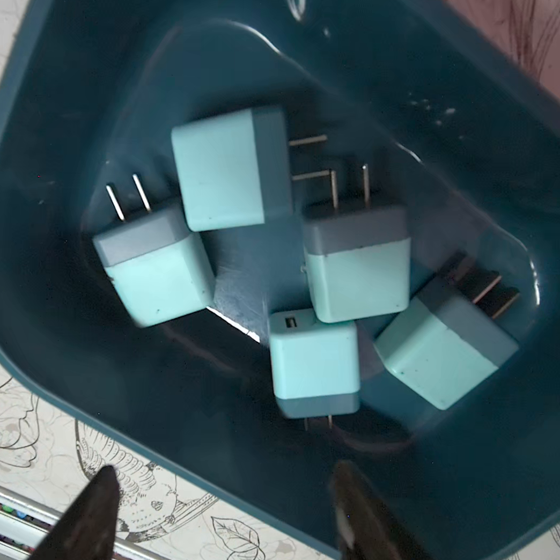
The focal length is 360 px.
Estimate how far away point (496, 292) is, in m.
0.18
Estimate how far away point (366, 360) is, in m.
0.20
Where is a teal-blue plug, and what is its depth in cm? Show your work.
Location: (440, 346)
Endpoints: (405, 383), (503, 285)
Apparent span = √((503 - 405)² + (383 - 285)²) = 139 px
Actual span ≈ 6.9 cm
Depth = focal length · actual span / apparent span = 360 · 6.9 / 139 = 17.9 cm
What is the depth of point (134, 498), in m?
0.25
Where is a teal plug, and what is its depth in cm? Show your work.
Location: (154, 259)
Endpoints: (104, 269), (190, 231)
Apparent span = √((190 - 104)² + (269 - 231)²) = 94 px
Actual span ≈ 4.2 cm
Depth = focal length · actual span / apparent span = 360 · 4.2 / 94 = 16.1 cm
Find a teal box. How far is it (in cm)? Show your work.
Location: (233, 147)
Endpoints: (178, 177), (288, 161)
Apparent span = √((288 - 178)² + (177 - 161)²) = 111 px
Actual span ≈ 4.4 cm
Depth = focal length · actual span / apparent span = 360 · 4.4 / 111 = 14.3 cm
